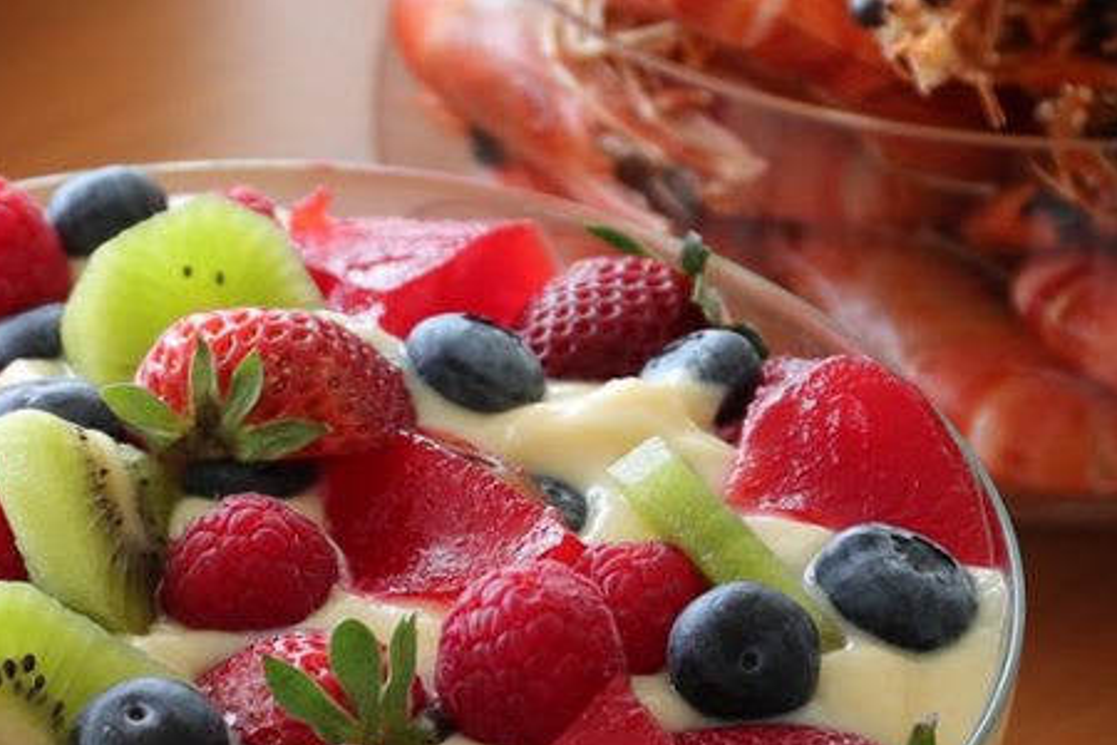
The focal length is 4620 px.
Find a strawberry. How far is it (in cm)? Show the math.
Position in the image: (266, 391)
Edge pixels: (112, 388), (410, 388)
Apparent size = 410 - 112 = 298 px
Physical size ≈ 4.4 cm
Depth = focal length × physical size / apparent size = 4620 × 4.4 / 298 = 68.2 cm
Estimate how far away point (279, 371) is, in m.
0.680
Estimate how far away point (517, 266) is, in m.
0.743
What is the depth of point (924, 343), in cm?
80.4
